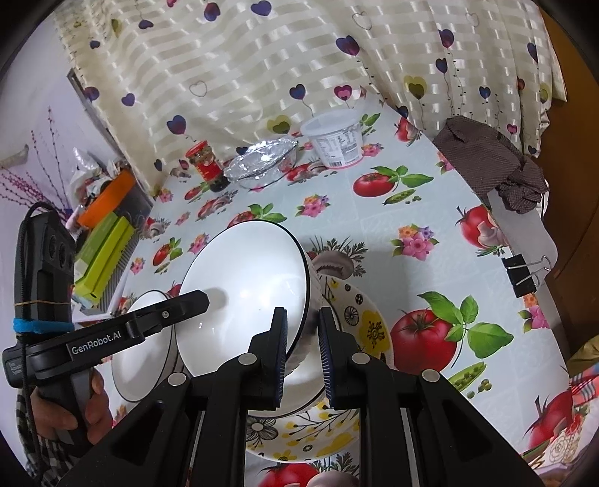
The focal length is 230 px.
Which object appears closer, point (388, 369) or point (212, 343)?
point (388, 369)

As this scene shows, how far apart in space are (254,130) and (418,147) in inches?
18.42

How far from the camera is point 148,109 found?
0.49 m

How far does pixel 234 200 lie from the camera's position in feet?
1.62

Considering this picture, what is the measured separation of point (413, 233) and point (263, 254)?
195mm

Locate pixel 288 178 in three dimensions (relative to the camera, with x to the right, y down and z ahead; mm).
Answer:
(-21, -158, 460)

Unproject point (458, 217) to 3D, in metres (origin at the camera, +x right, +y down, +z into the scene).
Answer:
(0.207, -0.049, 0.244)

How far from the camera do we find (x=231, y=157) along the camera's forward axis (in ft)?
2.23

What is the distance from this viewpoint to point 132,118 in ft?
1.61

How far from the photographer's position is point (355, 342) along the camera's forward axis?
0.09 m

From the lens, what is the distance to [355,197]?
34.4 centimetres

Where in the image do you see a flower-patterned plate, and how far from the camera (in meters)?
(367, 322), 0.182 meters

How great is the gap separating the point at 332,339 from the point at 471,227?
25.3cm

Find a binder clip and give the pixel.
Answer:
[522,272]

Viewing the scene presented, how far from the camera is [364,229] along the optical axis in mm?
296

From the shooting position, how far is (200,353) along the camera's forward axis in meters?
0.15

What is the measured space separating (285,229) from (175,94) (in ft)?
2.04

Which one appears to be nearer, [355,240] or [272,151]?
[355,240]
